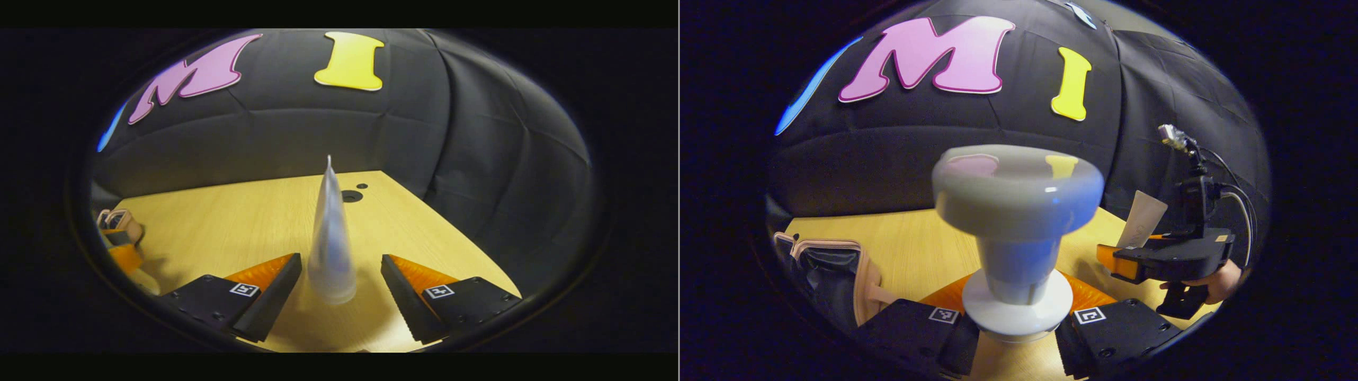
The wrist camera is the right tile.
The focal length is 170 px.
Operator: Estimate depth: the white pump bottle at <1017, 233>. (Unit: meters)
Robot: 0.043
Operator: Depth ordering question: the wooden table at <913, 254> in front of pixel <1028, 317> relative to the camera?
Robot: no
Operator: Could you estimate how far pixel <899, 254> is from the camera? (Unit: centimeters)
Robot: 25.2
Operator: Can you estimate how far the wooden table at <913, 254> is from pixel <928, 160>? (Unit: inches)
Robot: 8.8
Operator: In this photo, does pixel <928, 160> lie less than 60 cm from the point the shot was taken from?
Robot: yes
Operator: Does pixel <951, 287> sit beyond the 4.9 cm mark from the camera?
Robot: yes
